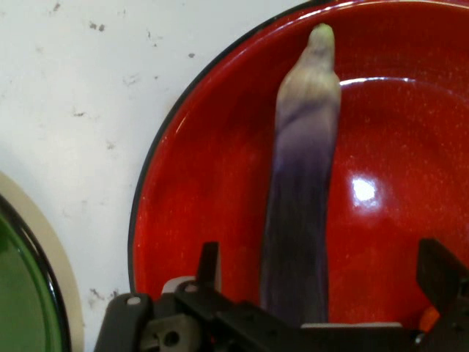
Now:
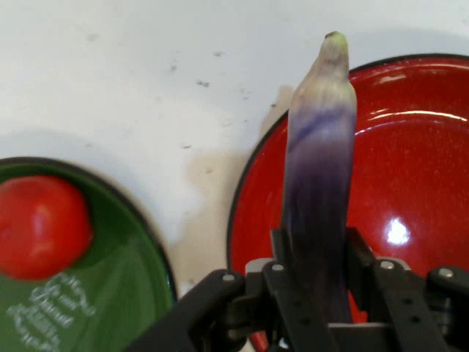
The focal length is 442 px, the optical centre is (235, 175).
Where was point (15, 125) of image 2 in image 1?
out of view
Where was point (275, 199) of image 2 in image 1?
[195, 184]
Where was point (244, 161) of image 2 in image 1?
[156, 134]
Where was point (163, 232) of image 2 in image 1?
[52, 228]
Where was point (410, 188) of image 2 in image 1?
[370, 168]
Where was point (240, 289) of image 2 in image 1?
on the gripper
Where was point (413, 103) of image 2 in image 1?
[377, 56]
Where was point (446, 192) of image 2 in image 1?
[417, 173]
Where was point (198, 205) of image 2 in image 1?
[97, 192]
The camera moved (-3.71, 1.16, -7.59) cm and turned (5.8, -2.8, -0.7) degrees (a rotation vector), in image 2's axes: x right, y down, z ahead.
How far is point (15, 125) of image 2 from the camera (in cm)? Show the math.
Match in image 1: out of view, so can't triangulate
Depth ≈ 34.8 cm
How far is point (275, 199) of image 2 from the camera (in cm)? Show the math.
Match in image 1: (195, 184)
Lens distortion: small
Without the rotation = (195, 184) rotated by (-5.8, 2.8, 0.7) degrees = (216, 229)
Disparity in x = 216 - 275 = -59 px
Pixels from centre = 216 - 235 = -19 px
Depth = (focal length * move right - pixels from centre * move ahead) / disparity = (442 * (-3.71) - (-19) * (-7.59)) / (-59) = (-1639.82 - 144.21) / (-59) = -1784.03 / (-59) = 30.2 cm
